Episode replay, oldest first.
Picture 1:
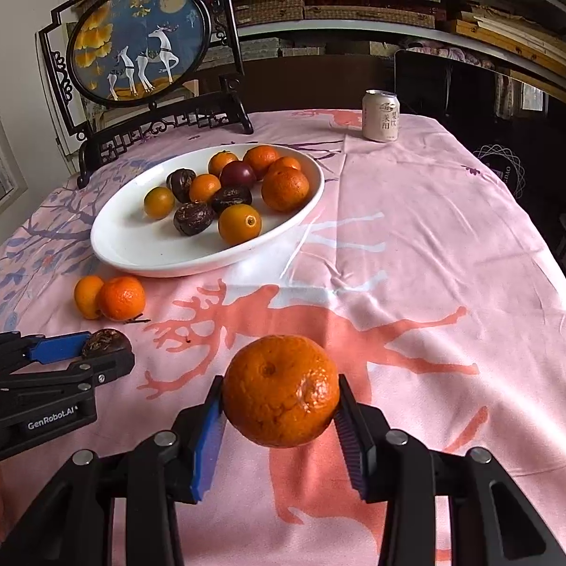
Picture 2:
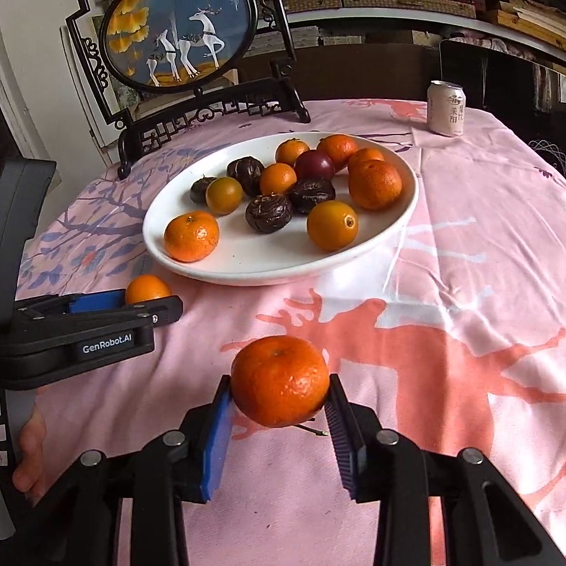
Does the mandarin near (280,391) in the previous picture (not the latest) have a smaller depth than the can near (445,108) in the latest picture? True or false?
true

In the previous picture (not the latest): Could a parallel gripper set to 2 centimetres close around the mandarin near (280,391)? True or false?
false

